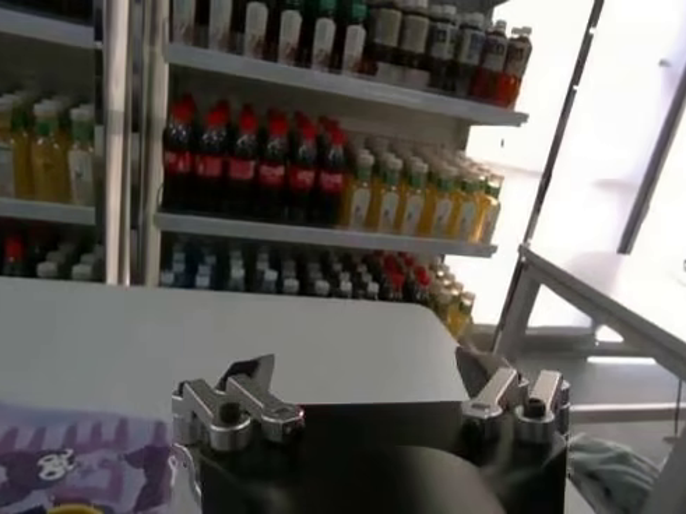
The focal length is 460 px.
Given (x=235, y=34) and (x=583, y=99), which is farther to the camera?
(x=583, y=99)

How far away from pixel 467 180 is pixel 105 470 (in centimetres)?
105.7

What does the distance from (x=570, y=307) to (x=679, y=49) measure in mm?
1230

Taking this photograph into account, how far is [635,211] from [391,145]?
4.667ft

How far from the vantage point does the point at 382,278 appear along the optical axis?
126.4 centimetres

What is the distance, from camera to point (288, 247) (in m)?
1.373

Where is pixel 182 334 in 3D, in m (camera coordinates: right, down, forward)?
(-0.163, 0.079, 0.470)

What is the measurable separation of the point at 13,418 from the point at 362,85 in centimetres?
94.6

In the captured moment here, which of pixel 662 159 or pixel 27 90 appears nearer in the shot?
pixel 27 90

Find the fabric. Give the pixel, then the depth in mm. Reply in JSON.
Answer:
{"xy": [30, 463], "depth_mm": 300}

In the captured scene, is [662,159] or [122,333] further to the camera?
[662,159]

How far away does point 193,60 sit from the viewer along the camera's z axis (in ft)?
3.167

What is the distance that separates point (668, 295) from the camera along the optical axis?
88.6 centimetres

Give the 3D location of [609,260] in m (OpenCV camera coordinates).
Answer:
(0.644, 0.008, 1.080)

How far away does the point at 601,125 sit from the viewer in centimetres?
190.8

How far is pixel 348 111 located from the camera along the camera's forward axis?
1.390m

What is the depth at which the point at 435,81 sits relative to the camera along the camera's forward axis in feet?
3.718

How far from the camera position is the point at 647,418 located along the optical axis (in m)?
1.376
